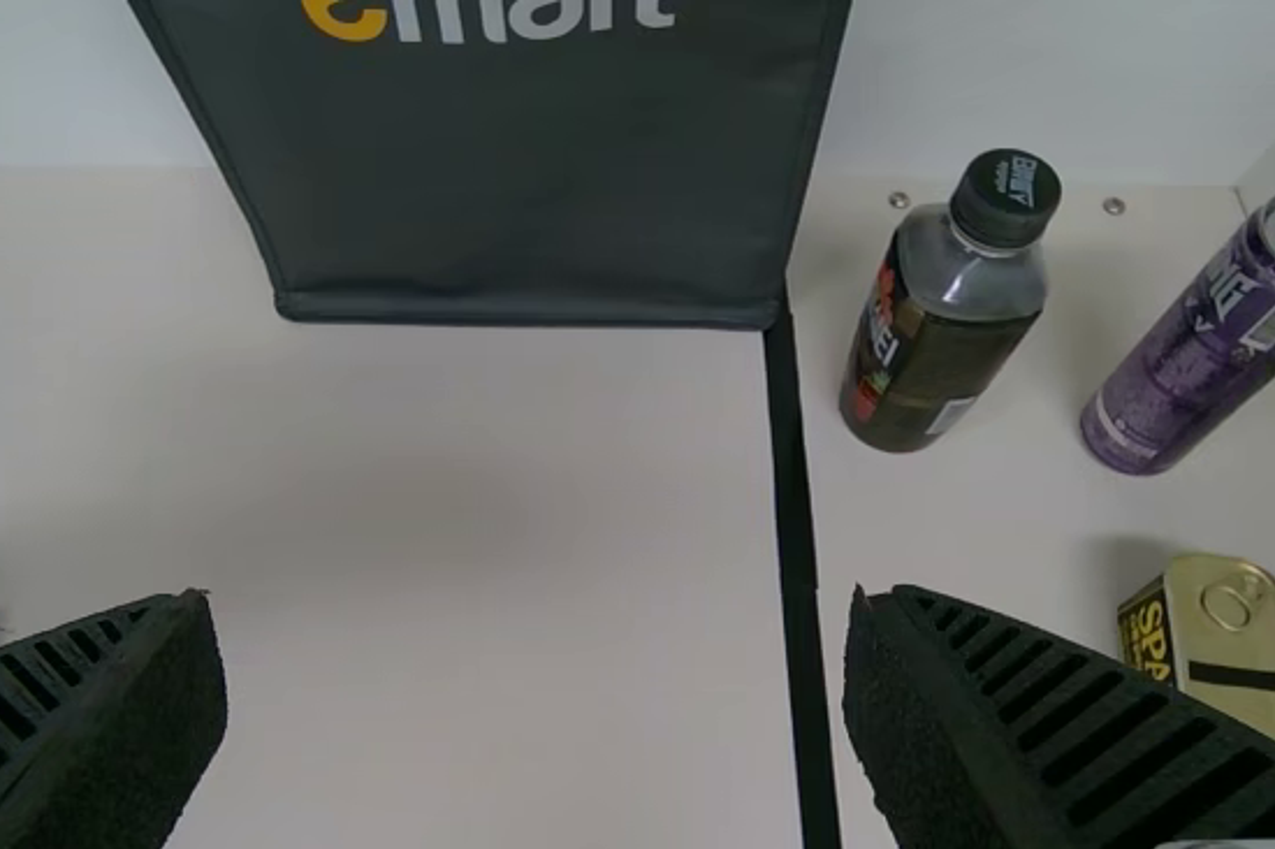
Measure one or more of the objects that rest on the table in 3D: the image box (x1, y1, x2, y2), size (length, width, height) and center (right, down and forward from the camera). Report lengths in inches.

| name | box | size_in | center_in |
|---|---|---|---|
| plastic bottle | [842, 148, 1062, 452] | [2.6, 1.8, 6.7] | [5.6, -1.7, 18.0] |

